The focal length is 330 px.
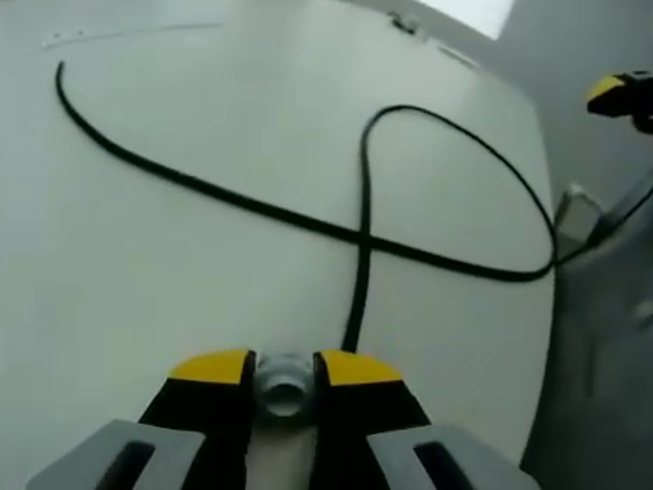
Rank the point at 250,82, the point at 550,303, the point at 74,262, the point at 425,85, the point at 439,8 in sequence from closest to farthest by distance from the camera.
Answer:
the point at 74,262 → the point at 550,303 → the point at 250,82 → the point at 425,85 → the point at 439,8

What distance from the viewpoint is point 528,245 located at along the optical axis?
0.275 meters

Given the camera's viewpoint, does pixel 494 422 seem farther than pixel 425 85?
No

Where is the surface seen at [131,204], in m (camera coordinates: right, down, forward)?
(-0.103, -0.019, 0.151)

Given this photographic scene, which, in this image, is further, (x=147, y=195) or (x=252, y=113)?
(x=252, y=113)

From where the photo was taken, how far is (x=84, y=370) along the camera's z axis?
0.093 meters

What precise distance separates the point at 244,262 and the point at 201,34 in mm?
389

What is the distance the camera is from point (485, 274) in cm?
21.7

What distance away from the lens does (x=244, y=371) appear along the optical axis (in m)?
0.092

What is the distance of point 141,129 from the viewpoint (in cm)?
19.2

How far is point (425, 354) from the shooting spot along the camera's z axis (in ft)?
0.521

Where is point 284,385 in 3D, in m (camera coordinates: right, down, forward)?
(-0.011, 0.043, 0.093)

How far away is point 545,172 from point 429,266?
453 millimetres

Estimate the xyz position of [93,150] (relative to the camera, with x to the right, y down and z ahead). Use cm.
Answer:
(-14.7, -5.7, 16.3)

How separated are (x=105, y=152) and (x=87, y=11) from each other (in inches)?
18.36

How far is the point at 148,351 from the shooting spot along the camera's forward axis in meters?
0.111

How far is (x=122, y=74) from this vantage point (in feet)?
0.762

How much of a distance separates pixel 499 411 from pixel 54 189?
27.8 centimetres

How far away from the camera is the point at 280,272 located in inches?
6.34

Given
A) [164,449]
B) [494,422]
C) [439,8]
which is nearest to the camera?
[164,449]

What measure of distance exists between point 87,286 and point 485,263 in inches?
9.95

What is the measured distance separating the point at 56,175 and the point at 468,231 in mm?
296

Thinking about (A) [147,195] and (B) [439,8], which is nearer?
(A) [147,195]
